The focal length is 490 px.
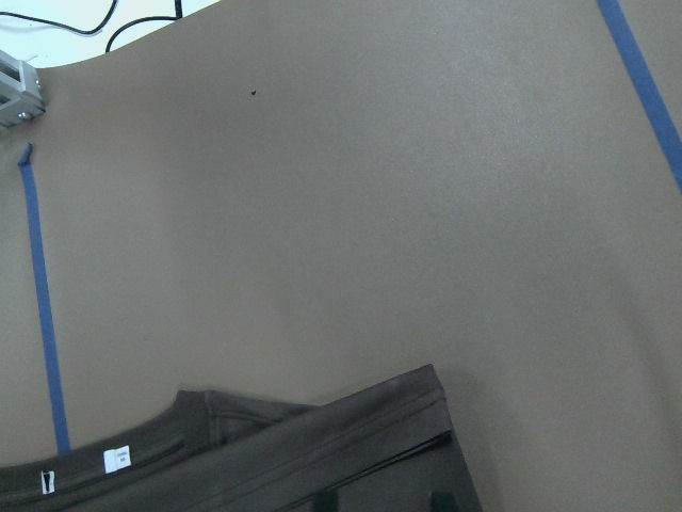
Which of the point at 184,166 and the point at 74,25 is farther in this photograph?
the point at 74,25

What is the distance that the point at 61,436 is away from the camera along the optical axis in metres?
0.323

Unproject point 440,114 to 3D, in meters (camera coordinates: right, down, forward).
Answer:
(0.059, -0.083, 0.295)

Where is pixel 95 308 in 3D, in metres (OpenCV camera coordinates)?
(-0.167, 0.037, 0.333)

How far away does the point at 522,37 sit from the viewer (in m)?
0.290

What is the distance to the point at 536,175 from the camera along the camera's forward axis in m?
0.274

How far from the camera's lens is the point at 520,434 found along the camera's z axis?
0.254 m

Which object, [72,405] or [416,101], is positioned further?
[72,405]

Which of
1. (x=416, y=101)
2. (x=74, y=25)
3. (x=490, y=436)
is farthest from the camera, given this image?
(x=74, y=25)

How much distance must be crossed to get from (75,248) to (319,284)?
0.598 feet

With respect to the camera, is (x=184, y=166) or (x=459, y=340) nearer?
(x=459, y=340)

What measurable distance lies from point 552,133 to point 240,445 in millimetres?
252

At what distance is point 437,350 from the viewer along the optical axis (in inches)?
10.72

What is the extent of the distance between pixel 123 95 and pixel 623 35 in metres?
0.327

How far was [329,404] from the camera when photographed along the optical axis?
0.278 metres

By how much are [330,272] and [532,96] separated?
0.154 m

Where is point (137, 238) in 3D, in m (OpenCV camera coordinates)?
(-0.138, -0.011, 0.334)

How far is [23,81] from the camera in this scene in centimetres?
34.6

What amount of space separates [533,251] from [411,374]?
0.095m

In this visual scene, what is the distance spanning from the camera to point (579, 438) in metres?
0.247

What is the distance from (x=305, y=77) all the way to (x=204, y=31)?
0.089 meters

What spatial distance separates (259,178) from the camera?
1.044 ft

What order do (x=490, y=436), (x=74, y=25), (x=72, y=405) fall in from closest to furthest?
(x=490, y=436), (x=72, y=405), (x=74, y=25)
